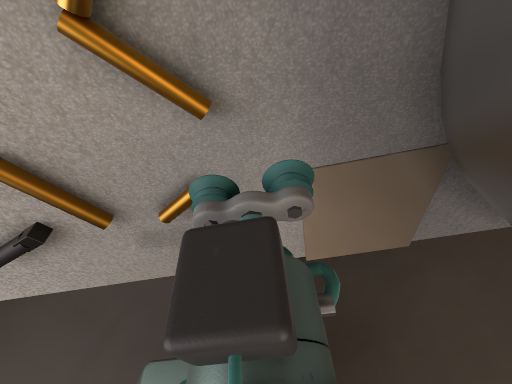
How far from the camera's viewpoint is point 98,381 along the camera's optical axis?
41.00 inches

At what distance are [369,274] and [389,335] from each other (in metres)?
0.250

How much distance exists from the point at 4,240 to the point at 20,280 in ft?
0.466

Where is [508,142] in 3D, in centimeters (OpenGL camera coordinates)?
(17.8, 3.5, -17.1)

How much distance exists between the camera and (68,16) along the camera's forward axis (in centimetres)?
15.9

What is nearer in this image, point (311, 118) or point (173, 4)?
point (173, 4)

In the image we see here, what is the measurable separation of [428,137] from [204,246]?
0.946 feet

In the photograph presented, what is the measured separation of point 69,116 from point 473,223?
0.559 meters

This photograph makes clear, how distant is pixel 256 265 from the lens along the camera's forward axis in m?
0.066

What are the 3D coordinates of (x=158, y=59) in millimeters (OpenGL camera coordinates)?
(-79, 107, -195)

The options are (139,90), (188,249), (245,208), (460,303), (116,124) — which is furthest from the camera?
(460,303)

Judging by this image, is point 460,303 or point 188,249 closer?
point 188,249

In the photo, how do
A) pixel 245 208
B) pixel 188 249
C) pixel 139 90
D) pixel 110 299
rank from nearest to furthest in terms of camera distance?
1. pixel 188 249
2. pixel 245 208
3. pixel 139 90
4. pixel 110 299

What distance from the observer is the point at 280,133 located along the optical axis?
0.821 ft

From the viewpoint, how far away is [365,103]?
0.759 feet

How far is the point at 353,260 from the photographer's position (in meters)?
1.181

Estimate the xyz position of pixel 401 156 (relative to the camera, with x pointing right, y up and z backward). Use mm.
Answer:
(166, 41, -277)

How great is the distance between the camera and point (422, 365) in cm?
86.9

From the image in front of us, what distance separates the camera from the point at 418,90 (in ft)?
0.738

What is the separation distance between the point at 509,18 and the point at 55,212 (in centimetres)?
46.5

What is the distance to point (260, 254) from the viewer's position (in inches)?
2.66

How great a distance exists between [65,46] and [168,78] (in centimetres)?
8.0

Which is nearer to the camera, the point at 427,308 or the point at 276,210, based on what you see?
the point at 276,210
